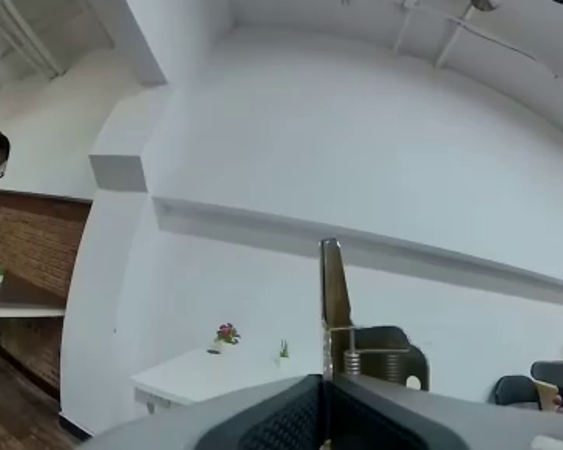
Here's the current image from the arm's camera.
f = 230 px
> From where the camera sits, does the point at column 147, row 392 lie nearer than the point at column 217, row 150?
a: No b: Yes
b
> What depth does the camera see the point at column 204, row 149 at?
a: 1.347 m b: 2.447 m
a
> Need the closer of the point at column 472, row 81 and the point at column 344, row 220 to the camera.
a: the point at column 472, row 81 b: the point at column 344, row 220
b
> What is the true 3D distance from the point at column 503, row 197 to the point at column 319, row 225?
a: 1.261 m b: 0.307 m c: 0.491 m d: 0.787 m
a
> Let me know the depth of the point at column 503, row 197.
a: 0.642 m b: 1.130 m
b
> If I drew a straight line from the point at column 204, row 149 to the point at column 472, row 81, how long would it be?
a: 2.227 m b: 3.730 m c: 6.246 m d: 10.459 m
a
